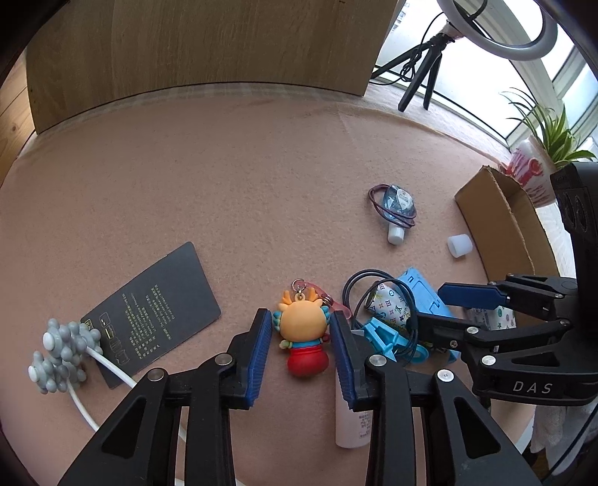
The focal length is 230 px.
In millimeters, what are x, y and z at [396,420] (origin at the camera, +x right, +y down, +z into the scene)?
(27, 46, 47)

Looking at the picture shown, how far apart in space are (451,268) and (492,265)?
6.9cm

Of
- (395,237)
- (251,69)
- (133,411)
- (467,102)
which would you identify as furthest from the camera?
(467,102)

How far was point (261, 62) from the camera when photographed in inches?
8.81

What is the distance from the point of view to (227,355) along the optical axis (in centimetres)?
7.8

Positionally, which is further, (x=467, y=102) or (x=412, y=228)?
(x=467, y=102)

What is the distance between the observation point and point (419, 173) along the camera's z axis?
237 millimetres

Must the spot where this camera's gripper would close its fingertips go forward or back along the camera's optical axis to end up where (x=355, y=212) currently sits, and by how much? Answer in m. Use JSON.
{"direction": "forward", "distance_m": 0.051}

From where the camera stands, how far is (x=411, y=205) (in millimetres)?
180

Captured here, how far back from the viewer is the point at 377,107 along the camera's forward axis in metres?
0.298

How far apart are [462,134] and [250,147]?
53.7 cm

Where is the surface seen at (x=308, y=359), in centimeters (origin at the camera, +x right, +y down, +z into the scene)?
(0.4, 5.6, 11.3)

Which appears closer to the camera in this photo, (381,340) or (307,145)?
(381,340)

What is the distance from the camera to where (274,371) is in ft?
0.387

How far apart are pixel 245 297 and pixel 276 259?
32 millimetres

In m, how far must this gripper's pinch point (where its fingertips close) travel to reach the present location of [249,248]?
0.052

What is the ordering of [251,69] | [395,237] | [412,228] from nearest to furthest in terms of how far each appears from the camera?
[395,237] < [412,228] < [251,69]

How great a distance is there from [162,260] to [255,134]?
0.143 metres

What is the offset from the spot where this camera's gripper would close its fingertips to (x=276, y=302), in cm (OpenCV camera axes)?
(-1.4, -0.6, 0.5)

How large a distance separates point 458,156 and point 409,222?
0.275m

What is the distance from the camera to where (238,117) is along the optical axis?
200 mm

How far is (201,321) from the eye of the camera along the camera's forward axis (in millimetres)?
118

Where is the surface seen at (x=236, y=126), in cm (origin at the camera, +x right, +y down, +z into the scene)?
(-6.3, -12.5, 19.3)

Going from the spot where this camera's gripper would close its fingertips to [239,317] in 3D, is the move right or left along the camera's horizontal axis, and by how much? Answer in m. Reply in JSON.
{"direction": "left", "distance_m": 0.035}

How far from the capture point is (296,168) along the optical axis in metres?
0.186

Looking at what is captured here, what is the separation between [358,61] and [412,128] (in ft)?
0.442
